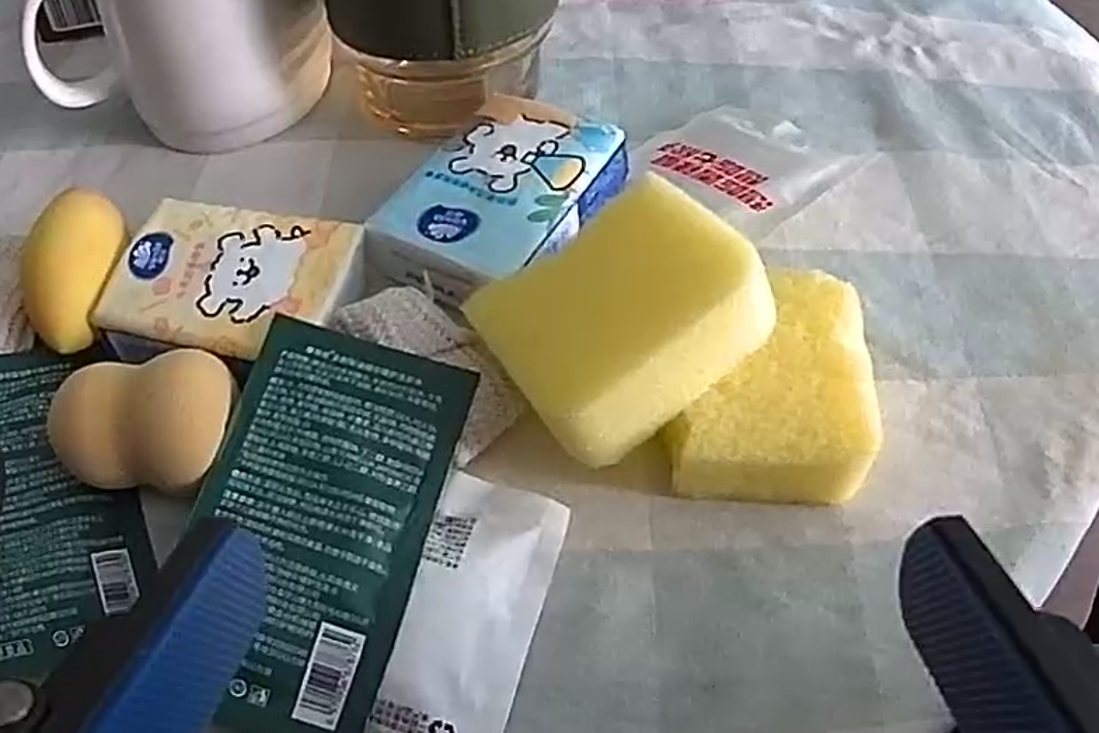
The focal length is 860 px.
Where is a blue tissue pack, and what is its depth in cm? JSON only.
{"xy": [501, 194], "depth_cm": 25.6}
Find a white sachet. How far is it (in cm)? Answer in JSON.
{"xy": [473, 628], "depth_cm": 19.0}
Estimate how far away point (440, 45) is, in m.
0.27
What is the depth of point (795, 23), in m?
0.37
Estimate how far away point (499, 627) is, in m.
0.19
